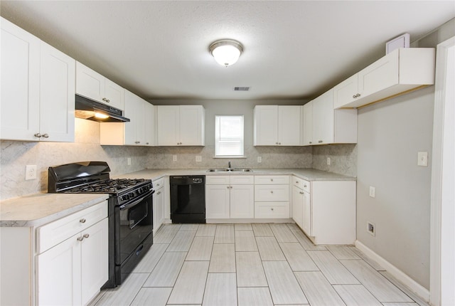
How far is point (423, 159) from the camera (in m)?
1.666
